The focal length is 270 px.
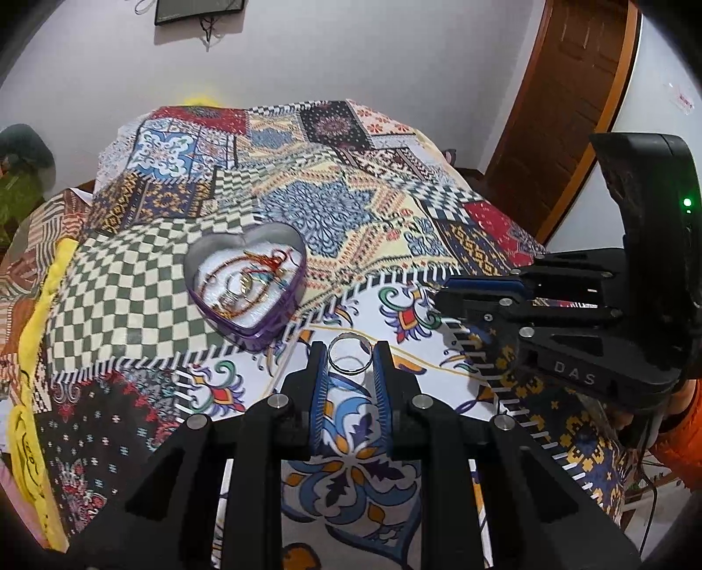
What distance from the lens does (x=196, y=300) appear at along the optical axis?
0.553 feet

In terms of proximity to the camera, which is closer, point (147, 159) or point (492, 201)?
point (147, 159)

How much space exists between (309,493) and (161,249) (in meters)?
0.255

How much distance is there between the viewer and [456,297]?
0.150m

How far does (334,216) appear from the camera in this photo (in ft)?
0.888

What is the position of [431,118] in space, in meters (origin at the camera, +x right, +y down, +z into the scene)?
(0.528, -1.084, 1.486)

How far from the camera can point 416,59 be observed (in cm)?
111.5

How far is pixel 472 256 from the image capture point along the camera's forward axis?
265mm

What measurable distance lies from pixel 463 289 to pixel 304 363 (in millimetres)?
108

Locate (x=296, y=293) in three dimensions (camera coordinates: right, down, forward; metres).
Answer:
(-0.041, 0.008, 0.199)

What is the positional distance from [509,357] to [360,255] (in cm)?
14.5

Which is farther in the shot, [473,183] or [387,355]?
[473,183]

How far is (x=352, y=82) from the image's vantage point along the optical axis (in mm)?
1143

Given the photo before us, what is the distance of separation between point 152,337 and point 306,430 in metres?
0.180

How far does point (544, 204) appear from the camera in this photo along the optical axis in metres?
1.429

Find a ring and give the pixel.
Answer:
(349,358)

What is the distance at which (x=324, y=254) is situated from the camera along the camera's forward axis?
243mm

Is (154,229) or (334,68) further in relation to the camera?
(334,68)
